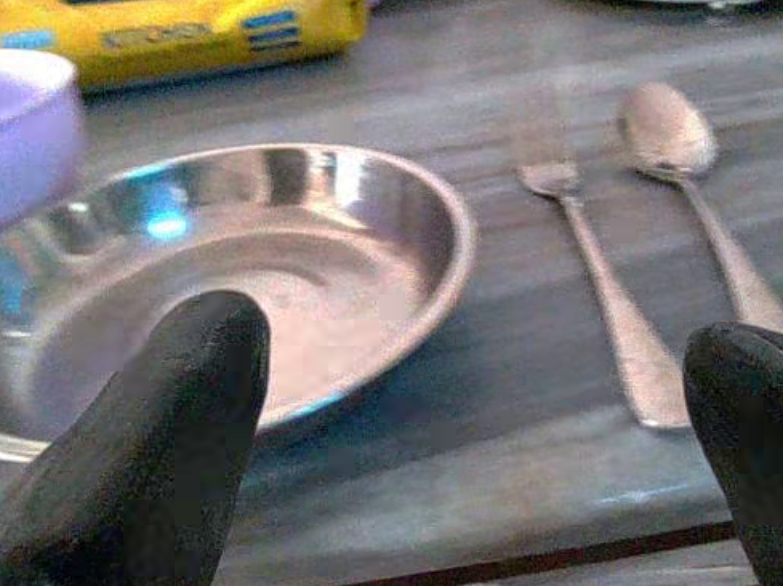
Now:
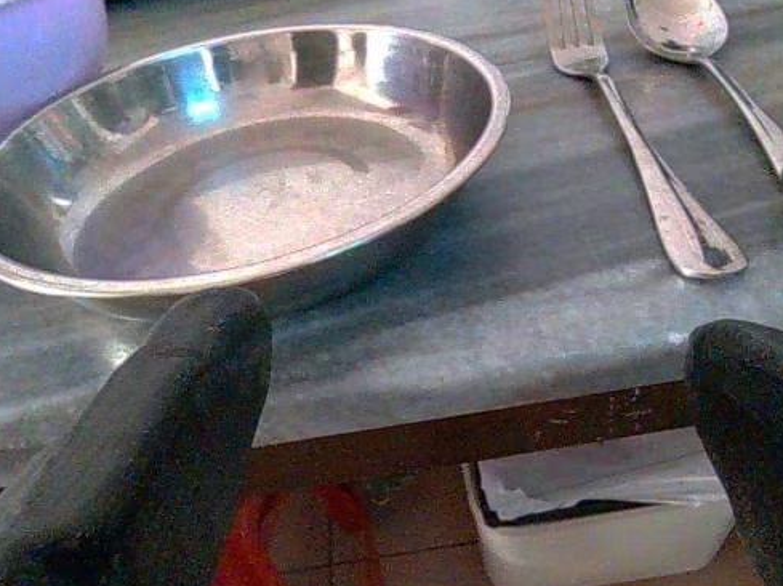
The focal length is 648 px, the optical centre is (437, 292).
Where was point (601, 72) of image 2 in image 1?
[572, 195]
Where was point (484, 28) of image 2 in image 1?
[459, 138]
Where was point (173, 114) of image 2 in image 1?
[139, 232]
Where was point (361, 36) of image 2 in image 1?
[332, 155]
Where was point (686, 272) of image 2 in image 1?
[647, 423]
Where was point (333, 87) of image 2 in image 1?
[304, 204]
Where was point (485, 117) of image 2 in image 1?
[453, 250]
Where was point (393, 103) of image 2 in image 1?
[362, 224]
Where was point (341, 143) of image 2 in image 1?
[309, 262]
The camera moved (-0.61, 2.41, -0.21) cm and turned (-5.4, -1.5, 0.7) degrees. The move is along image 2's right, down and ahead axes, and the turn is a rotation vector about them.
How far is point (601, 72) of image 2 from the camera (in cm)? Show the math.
Same point in image 1: (572, 195)
Lens distortion: small
Without the rotation = (572, 195) rotated by (5.4, 1.5, -0.7) degrees = (591, 129)
Disparity in y = 129 - 72 = 57 px
Pixels from centre = 129 - 292 = -163 px
Depth = (focal length × move down - pixels from centre × move ahead) / disparity = (648 × 2.41 - (-163) × (-0.21)) / 57 = (1561.68 - 34.23) / 57 = 1527.45 / 57 = 26.8 cm
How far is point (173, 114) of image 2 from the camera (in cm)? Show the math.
Same point in image 1: (139, 232)
Lens distortion: small
Without the rotation = (139, 232) rotated by (5.4, 1.5, -0.7) degrees = (155, 174)
Disparity in y = 174 - 114 = 60 px
Pixels from centre = 174 - 292 = -118 px
Depth = (focal length × move down - pixels from centre × move ahead) / disparity = (648 × 2.41 - (-118) × (-0.21)) / 60 = (1561.68 - 24.78) / 60 = 1536.9 / 60 = 25.6 cm
